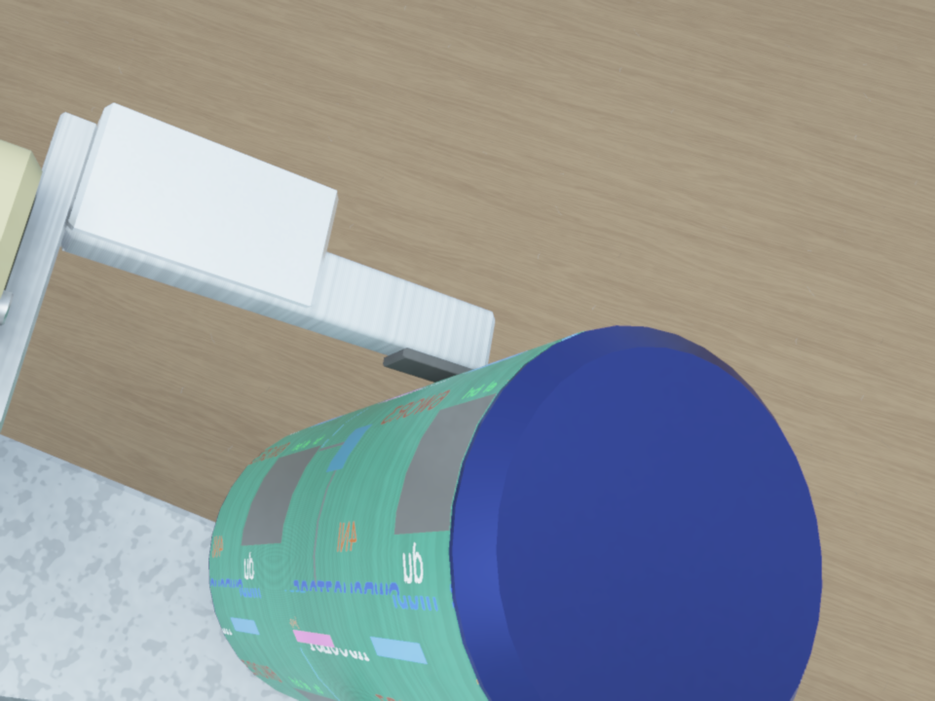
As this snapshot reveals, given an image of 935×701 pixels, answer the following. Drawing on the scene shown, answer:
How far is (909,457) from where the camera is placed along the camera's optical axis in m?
1.118

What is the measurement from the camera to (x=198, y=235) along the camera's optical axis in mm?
168

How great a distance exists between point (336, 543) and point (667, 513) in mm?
53

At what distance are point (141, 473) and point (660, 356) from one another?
1.074m

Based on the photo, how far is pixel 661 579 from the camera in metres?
0.134

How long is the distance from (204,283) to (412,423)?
4.7 centimetres

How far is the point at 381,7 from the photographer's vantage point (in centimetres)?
144.7

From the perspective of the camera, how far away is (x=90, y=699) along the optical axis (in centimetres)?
26.6

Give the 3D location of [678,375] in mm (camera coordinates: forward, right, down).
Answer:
(143, 31, 4)

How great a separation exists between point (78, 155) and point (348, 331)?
0.179 feet

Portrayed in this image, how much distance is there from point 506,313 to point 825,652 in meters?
0.520

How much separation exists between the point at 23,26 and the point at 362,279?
1.483 m

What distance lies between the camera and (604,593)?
0.423ft

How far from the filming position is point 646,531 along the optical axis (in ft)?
0.441

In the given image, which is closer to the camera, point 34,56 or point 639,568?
point 639,568

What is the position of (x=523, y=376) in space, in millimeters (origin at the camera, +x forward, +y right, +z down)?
(133, 8, 4)

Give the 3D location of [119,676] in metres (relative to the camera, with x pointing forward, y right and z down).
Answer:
(0.269, -0.095, 0.089)

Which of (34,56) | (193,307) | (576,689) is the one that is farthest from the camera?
(34,56)

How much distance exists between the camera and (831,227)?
125.9cm

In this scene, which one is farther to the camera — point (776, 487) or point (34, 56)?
point (34, 56)

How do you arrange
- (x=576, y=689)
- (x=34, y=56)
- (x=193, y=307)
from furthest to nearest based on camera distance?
(x=34, y=56)
(x=193, y=307)
(x=576, y=689)

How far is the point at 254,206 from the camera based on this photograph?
0.174 meters
